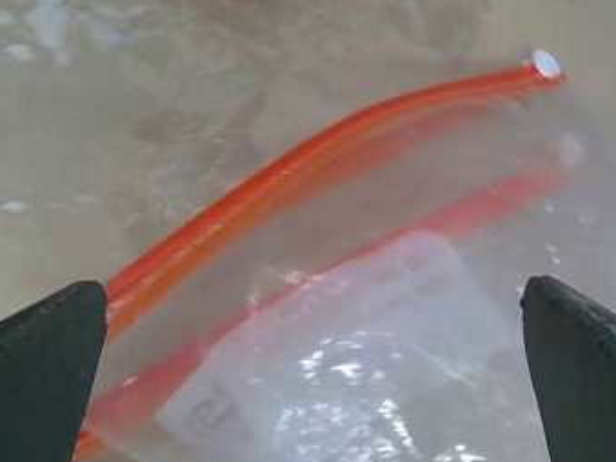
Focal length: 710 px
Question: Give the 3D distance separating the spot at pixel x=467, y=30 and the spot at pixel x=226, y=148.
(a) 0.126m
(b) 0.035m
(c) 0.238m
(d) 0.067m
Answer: (a)

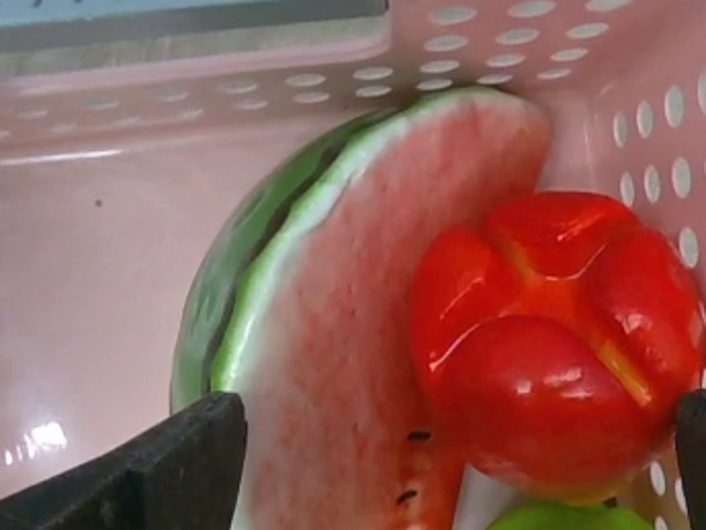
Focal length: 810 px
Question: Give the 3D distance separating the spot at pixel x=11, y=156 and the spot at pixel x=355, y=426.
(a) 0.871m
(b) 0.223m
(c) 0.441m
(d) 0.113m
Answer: (d)

